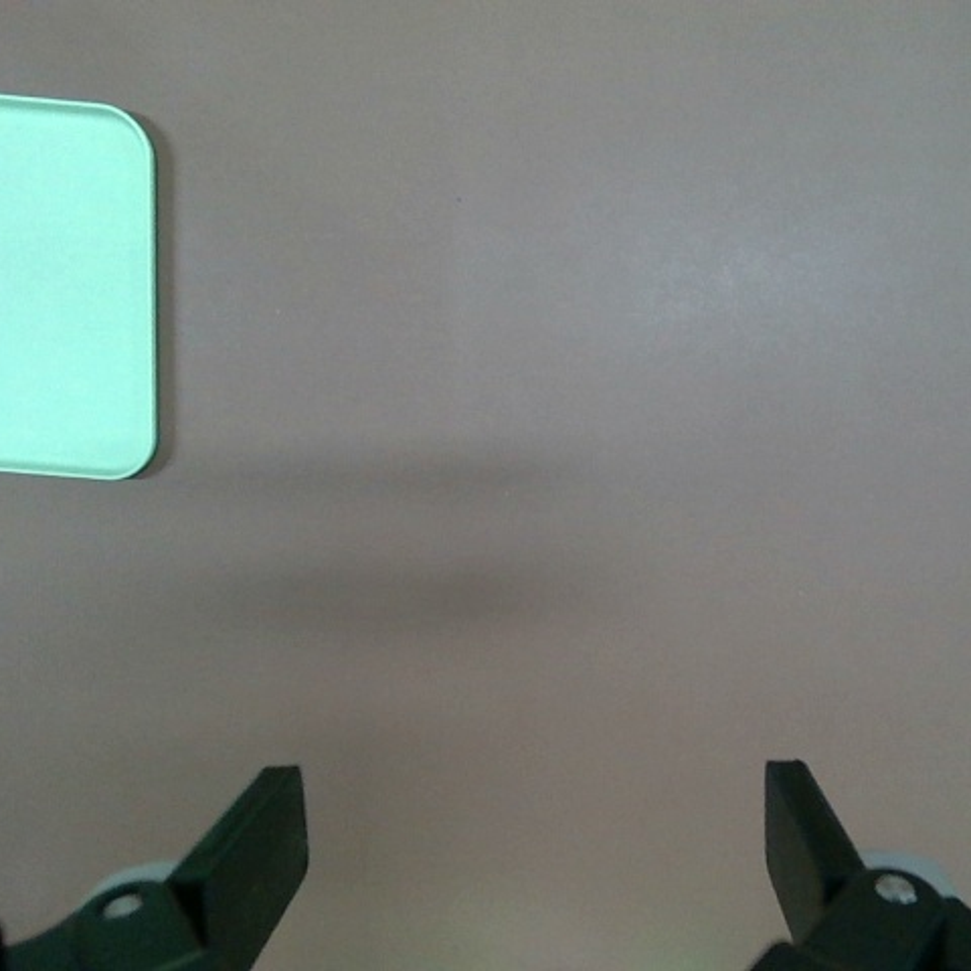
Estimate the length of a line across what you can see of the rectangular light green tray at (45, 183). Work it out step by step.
Actual size ≈ 26.7 cm
Opposite edges: (45, 100), (45, 474)
Size in pixels = 474 - 100 = 374 px
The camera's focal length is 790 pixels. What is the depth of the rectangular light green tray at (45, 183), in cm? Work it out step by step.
Distance from the camera = focal length · actual size / size in pixels = 790 · 26.7 / 374 = 56.4 cm
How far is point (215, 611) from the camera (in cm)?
61.0
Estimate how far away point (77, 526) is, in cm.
60.0
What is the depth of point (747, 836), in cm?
63.8
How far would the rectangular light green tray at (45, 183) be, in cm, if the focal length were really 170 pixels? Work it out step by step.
Distance from the camera = focal length · actual size / size in pixels = 170 · 26.7 / 374 = 12.1 cm
